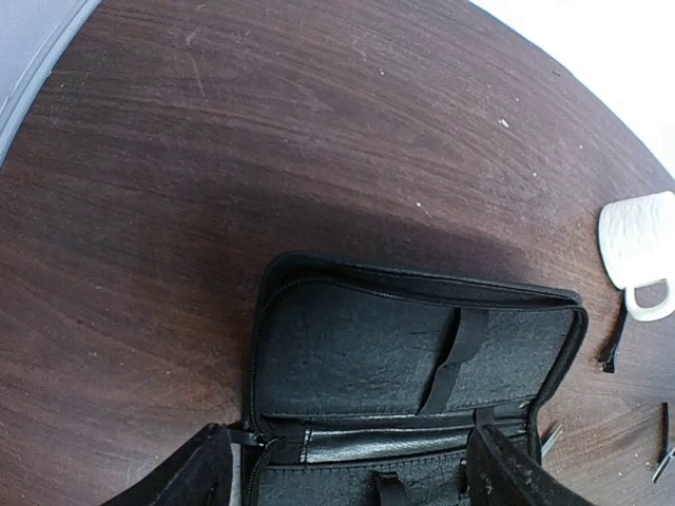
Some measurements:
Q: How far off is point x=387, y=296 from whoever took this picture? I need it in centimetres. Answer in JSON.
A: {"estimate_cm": 15.3}
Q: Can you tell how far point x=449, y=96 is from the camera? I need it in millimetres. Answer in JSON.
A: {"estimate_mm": 269}
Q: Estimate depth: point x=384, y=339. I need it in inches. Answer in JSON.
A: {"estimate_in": 6.6}
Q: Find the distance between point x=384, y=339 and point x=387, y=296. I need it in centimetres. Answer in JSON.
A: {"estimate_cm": 2.7}
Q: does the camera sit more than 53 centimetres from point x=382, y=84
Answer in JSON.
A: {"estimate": false}
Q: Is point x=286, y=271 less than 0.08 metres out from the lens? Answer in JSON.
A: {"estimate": false}
